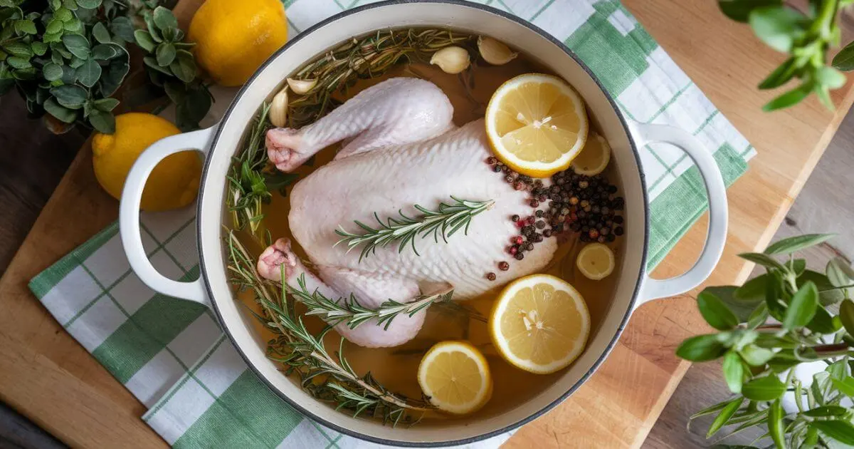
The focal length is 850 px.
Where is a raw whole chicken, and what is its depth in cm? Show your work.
Location: (386, 185)
Edges: (268, 142), (537, 270)
Span in the image = √((537 − 268)² + (270 − 142)²) = 298 px
Actual span ≈ 20.4 cm
Depth = focal length × actual span ÷ span in the image = 850 × 20.4 ÷ 298 = 58.2 cm
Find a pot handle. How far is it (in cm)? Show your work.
Location: (714, 212)
Edges: (687, 132), (692, 287)
Span in the image = √((692 − 687)² + (287 − 132)²) = 155 px
Actual span ≈ 9.5 cm
Depth = focal length × actual span ÷ span in the image = 850 × 9.5 ÷ 155 = 52.1 cm
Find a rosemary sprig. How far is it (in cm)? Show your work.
Location: (314, 351)
Edges: (227, 243), (394, 424)
Span in the image = √((394 − 227)² + (424 − 243)²) = 246 px
Actual span ≈ 17.1 cm
Depth = focal length × actual span ÷ span in the image = 850 × 17.1 ÷ 246 = 59.1 cm
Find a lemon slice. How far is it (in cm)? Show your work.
Location: (536, 124)
Edges: (505, 82), (567, 166)
Span in the image = √((567 − 505)² + (166 − 82)²) = 104 px
Actual span ≈ 7.0 cm
Depth = focal length × actual span ÷ span in the image = 850 × 7.0 ÷ 104 = 57.2 cm
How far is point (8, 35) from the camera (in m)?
0.522
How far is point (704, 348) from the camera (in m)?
0.376
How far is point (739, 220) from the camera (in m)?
0.615
